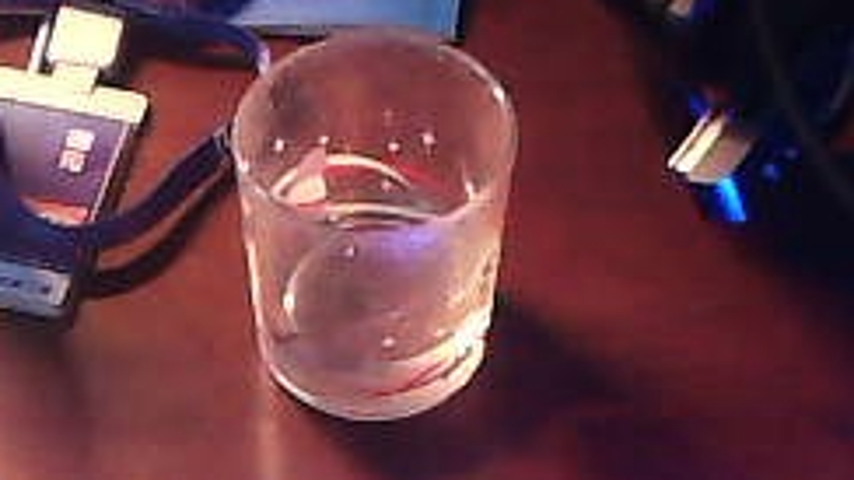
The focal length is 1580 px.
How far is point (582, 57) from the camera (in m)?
0.579
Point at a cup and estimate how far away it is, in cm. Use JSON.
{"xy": [376, 138], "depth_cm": 48.5}
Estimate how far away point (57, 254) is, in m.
0.539
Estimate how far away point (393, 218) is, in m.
0.497
